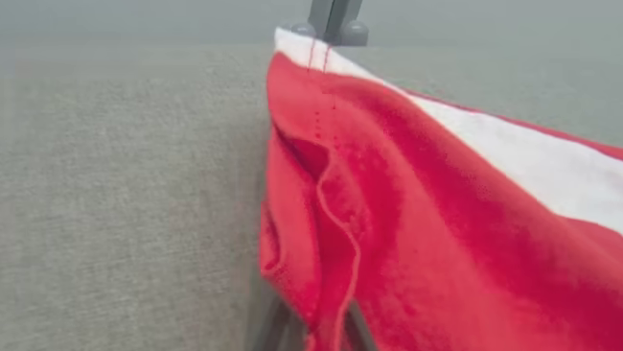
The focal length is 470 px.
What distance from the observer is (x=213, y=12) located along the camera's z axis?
528mm

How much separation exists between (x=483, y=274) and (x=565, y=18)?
0.746 metres

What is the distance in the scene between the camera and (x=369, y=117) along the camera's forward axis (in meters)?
0.166

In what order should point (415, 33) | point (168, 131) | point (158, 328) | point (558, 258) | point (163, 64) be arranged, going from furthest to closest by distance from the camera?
point (415, 33) → point (163, 64) → point (168, 131) → point (558, 258) → point (158, 328)

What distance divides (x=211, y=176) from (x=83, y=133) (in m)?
0.049

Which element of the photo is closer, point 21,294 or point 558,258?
point 21,294

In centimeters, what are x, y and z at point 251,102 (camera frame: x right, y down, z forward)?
(-2.5, -3.1, 21.1)

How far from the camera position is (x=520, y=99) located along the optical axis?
0.276m

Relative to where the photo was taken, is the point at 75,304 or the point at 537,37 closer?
the point at 75,304

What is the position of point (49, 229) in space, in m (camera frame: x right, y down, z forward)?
(-0.075, 0.015, 0.136)

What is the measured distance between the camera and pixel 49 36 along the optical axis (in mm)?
468

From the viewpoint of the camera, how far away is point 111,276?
5.00 inches

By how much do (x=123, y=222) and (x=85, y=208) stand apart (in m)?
0.013

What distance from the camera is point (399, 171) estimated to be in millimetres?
151

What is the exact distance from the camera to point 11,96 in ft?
0.599

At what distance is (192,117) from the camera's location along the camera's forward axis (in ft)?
0.634

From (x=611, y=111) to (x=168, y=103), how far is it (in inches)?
10.22

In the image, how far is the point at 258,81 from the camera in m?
0.227

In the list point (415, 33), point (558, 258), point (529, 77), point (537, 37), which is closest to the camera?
point (558, 258)

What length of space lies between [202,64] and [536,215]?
0.159 m

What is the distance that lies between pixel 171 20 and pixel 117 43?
300 mm

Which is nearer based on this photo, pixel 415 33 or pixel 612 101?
pixel 612 101

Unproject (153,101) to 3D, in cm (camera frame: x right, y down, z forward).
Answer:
(-6.3, -2.9, 19.8)
